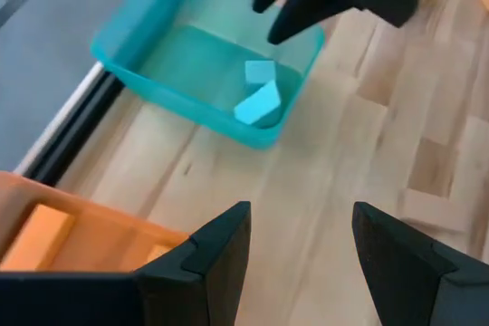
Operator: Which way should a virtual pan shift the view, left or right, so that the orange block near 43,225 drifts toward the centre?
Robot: left
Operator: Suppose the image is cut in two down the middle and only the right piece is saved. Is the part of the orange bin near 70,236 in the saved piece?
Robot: no
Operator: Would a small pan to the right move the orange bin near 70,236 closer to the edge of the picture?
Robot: yes
